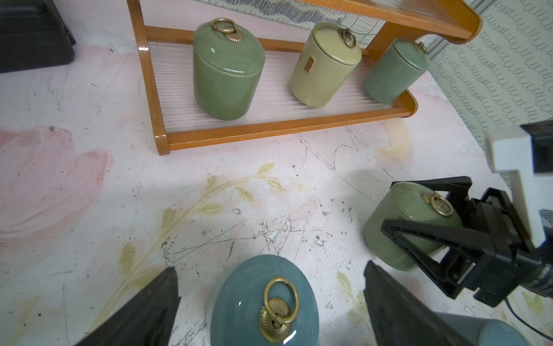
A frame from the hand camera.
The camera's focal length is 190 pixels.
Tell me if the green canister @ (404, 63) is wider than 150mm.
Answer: No.
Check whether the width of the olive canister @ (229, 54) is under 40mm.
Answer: No.
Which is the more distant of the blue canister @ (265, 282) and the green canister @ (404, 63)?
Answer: The green canister.
